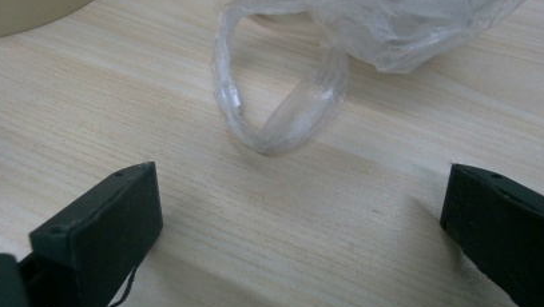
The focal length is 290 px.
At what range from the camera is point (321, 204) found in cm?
10.1

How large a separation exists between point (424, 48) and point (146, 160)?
110mm

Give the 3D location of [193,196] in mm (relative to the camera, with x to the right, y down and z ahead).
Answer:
(-28, 15, 102)

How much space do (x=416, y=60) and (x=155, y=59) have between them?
0.112 meters

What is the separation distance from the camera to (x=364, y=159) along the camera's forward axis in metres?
0.108

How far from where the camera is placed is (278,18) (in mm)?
143

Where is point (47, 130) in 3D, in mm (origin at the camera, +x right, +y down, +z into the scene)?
(-90, -9, 116)

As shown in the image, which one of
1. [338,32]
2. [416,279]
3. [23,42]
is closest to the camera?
[416,279]

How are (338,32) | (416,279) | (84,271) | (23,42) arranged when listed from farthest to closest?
(23,42), (338,32), (416,279), (84,271)

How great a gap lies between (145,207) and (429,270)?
8.7 centimetres

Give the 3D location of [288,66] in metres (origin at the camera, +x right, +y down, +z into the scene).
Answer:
(0.007, -0.039, 0.129)

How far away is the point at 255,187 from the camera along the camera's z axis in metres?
0.104

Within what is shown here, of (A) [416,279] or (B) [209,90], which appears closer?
(A) [416,279]

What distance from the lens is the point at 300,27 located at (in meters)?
0.140

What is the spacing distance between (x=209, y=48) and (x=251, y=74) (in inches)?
1.01

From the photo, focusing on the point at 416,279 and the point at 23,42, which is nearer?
the point at 416,279

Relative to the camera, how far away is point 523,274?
62mm

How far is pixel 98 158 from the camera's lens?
0.360 feet

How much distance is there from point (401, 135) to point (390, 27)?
40 mm

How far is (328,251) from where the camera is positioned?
9.4 cm

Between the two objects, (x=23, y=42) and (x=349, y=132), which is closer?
(x=349, y=132)

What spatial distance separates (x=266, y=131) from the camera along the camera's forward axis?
11.3cm

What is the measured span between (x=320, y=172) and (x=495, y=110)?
0.078 m
